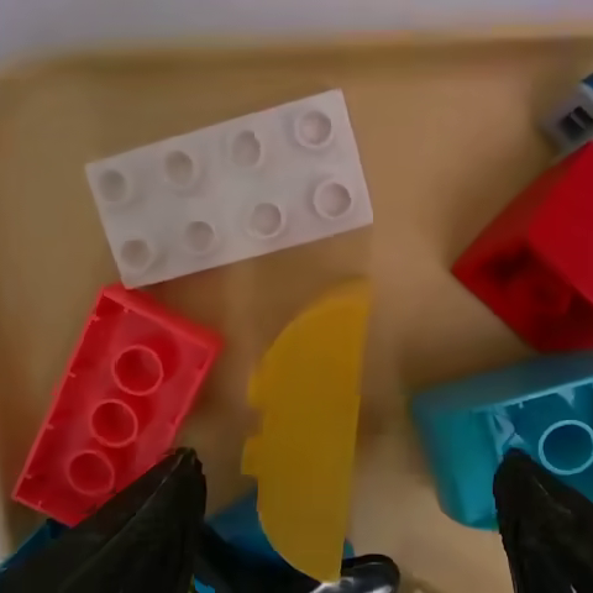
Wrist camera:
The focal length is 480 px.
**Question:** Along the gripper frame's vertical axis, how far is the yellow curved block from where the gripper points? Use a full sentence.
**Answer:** According to the wrist camera, the yellow curved block sits relative to the claw's center line at 0.2 in up.

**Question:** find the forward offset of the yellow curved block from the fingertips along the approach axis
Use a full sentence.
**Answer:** The forward distance from the fingertips along the gripper's axis to the yellow curved block is 0.4 in.

